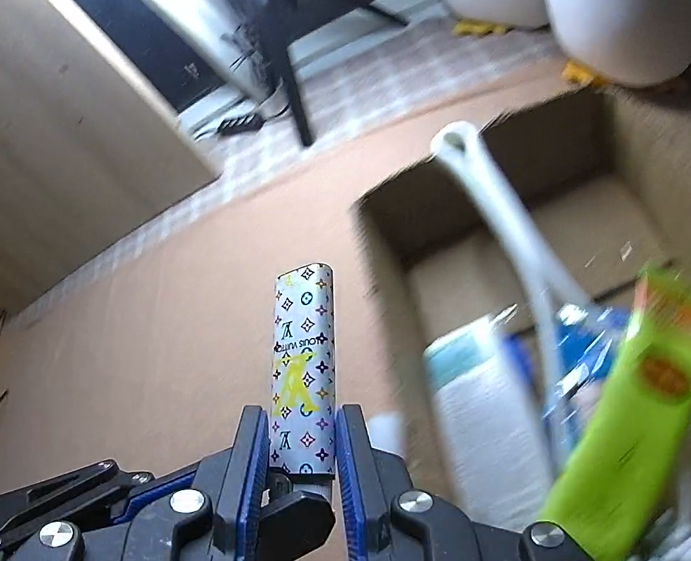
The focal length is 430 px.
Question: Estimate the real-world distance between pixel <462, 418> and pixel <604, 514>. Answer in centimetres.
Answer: It's about 7.9 centimetres.

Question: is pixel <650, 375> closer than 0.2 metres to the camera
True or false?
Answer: True

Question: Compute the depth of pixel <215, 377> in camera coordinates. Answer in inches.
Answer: I'd estimate 12.5 inches.

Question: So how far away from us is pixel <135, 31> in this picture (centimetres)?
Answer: Its depth is about 41.4 centimetres.

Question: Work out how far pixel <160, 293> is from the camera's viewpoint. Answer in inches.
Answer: 15.9 inches from the camera.

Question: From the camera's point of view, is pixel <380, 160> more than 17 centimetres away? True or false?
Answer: True

